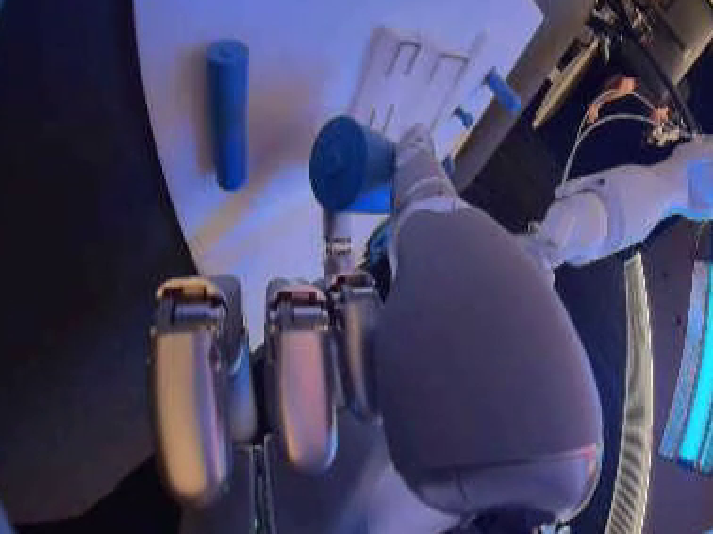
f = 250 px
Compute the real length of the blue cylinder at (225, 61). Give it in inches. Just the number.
1.9
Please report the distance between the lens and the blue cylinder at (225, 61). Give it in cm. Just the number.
6.0
